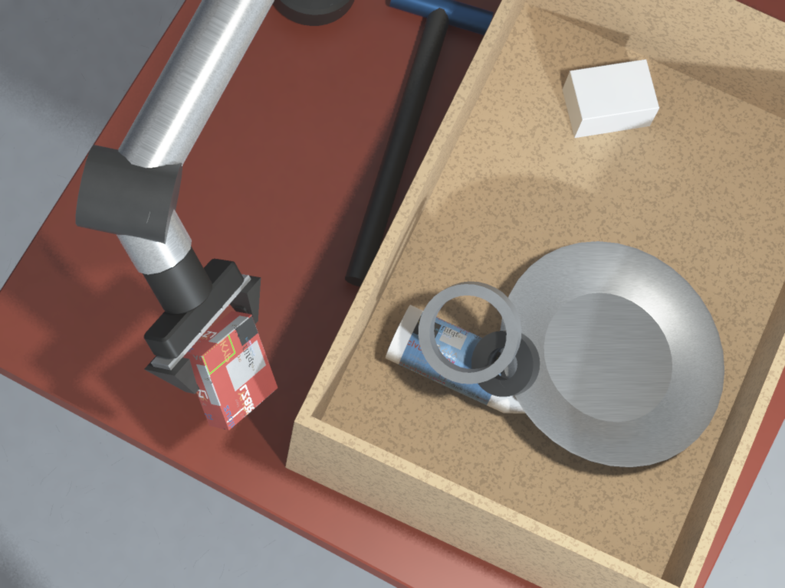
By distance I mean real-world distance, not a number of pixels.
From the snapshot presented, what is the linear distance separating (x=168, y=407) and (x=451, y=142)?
39.5 centimetres

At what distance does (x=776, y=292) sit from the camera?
2.29m

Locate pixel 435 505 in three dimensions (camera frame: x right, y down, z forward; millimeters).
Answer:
(41, 202, 2068)

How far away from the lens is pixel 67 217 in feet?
7.37

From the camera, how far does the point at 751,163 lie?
2.34m

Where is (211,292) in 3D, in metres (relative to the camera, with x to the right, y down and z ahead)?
(-0.167, -0.002, 2.003)

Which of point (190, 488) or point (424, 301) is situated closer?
point (424, 301)

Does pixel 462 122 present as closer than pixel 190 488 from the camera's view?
Yes

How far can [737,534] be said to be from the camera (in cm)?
313.6

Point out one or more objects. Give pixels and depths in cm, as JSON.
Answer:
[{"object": "box", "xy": [231, 370], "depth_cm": 203.8}, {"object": "plate", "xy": [617, 354], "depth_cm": 221.1}]

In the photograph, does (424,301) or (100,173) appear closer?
(100,173)

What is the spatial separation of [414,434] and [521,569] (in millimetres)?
178

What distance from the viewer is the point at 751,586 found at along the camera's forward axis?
10.212ft

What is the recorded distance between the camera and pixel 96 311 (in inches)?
87.20

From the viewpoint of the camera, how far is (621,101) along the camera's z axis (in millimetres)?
2292

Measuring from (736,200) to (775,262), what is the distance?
79 mm

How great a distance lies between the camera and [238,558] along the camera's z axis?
3.06 m

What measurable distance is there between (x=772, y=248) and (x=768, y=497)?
0.93 metres
